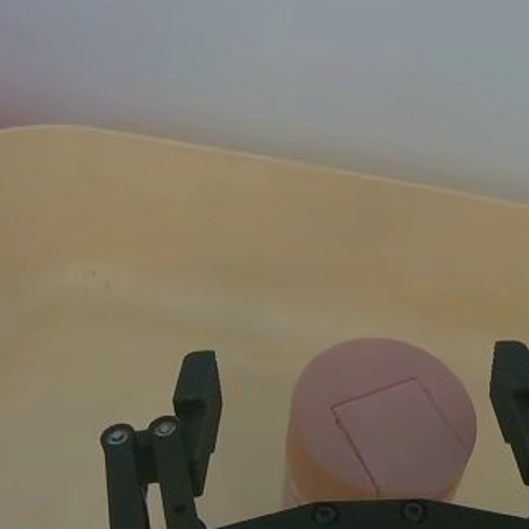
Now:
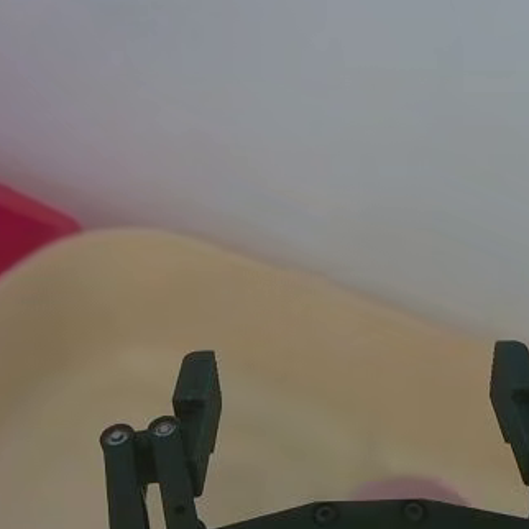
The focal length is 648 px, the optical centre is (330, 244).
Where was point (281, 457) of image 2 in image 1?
[240, 324]
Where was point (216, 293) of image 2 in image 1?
[126, 161]
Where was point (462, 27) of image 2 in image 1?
out of view
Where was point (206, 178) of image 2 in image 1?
[93, 39]
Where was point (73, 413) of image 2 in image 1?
[5, 323]
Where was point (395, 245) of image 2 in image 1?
[316, 70]
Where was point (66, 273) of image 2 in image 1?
out of view
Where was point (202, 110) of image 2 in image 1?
out of view
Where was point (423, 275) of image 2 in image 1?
[354, 98]
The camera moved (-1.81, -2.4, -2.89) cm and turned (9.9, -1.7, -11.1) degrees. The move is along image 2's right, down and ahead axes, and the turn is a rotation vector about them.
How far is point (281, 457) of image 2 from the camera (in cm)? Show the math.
Same point in image 1: (240, 324)
Lens distortion: small
Without the rotation = (240, 324) rotated by (-9.9, 1.7, 11.1) degrees = (231, 422)
Disparity in x = 231 − 281 = -50 px
Pixels from centre = 231 − 330 = -99 px
Depth = (focal length × move right − pixels from centre × move ahead) ÷ disparity = (648 × (-1.81) − (-99) × (-2.89)) ÷ (-50) = (-1172.88 − 286.11) ÷ (-50) = -1458.99 ÷ (-50) = 29.2 cm
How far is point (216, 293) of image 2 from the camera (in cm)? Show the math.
Same point in image 1: (126, 161)
Lens distortion: small
Without the rotation = (126, 161) rotated by (-9.9, 1.7, 11.1) degrees = (158, 238)
Disparity in x = 158 − 216 = -58 px
Pixels from centre = 158 − 330 = -172 px
Depth = (focal length × move right − pixels from centre × move ahead) ÷ disparity = (648 × (-1.81) − (-172) × (-2.89)) ÷ (-58) = (-1172.88 − 497.08) ÷ (-58) = -1669.96 ÷ (-58) = 28.8 cm
